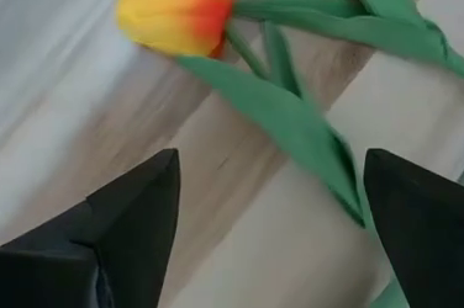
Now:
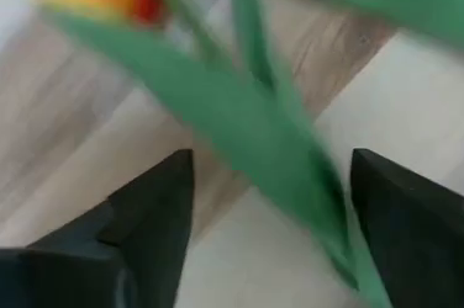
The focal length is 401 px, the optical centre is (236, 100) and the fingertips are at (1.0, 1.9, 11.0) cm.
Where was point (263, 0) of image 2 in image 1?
[286, 37]
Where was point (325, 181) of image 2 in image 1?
[338, 153]
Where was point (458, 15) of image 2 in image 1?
[417, 38]
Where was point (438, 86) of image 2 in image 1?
[405, 88]
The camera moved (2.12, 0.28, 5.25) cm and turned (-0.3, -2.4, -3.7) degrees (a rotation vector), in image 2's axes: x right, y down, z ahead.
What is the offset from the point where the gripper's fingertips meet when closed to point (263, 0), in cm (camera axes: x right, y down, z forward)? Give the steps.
Same point in image 1: (286, 37)
Lens distortion: small
With the camera's turn undone = (286, 37) rotated by (0.3, 2.4, 3.7) degrees = (307, 38)
Disparity in x = 307 − 263 = 44 px
Pixels from centre = 307 − 236 = 71 px
Depth = (focal length × move right − pixels from centre × move ahead) ÷ disparity = (401 × 2.12 − 71 × 5.25) ÷ 44 = (850.12 − 372.75) ÷ 44 = 477.37 ÷ 44 = 10.8 cm
Right of the camera = (x − centre x) × depth ÷ focal length = (263 − 236) × 10.8 ÷ 401 = 0.7 cm
Down from the camera = (y − centre y) × depth ÷ focal length = (0 − 100) × 10.8 ÷ 401 = -2.7 cm
From the fingertips = (right, down, depth) − fingertips = (0.7, -2.7, 10.8) − (1.0, 1.9, 11.0) = (-0.3, -4.6, -0.2) cm
Would closing now pinch that exact spot? no
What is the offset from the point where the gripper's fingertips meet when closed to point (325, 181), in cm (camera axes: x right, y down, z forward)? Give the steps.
Same point in image 1: (338, 153)
Lens distortion: small
With the camera's turn undone = (338, 153) rotated by (0.3, 2.4, 3.7) degrees = (352, 159)
Disparity in x = 352 − 325 = 27 px
Pixels from centre = 352 − 236 = 116 px
Depth = (focal length × move right − pixels from centre × move ahead) ÷ disparity = (401 × 2.12 − 116 × 5.25) ÷ 27 = (850.12 − 609) ÷ 27 = 241.12 ÷ 27 = 8.9 cm
Right of the camera = (x − centre x) × depth ÷ focal length = (325 − 236) × 8.9 ÷ 401 = 2.0 cm
Down from the camera = (y − centre y) × depth ÷ focal length = (181 − 100) × 8.9 ÷ 401 = 1.8 cm
From the fingertips = (right, down, depth) − fingertips = (2.0, 1.8, 8.9) − (1.0, 1.9, 11.0) = (1.0, -0.1, -2.1) cm
Would closing now pinch that exact spot? yes
